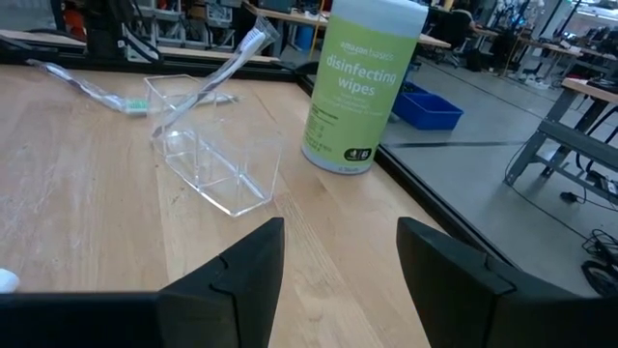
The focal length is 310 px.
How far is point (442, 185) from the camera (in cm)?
226.0
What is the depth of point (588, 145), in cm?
198.0
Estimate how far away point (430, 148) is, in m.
2.765
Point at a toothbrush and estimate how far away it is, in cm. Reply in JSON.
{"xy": [254, 39], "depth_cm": 33.2}
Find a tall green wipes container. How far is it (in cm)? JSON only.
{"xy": [374, 25], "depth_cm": 31.7}
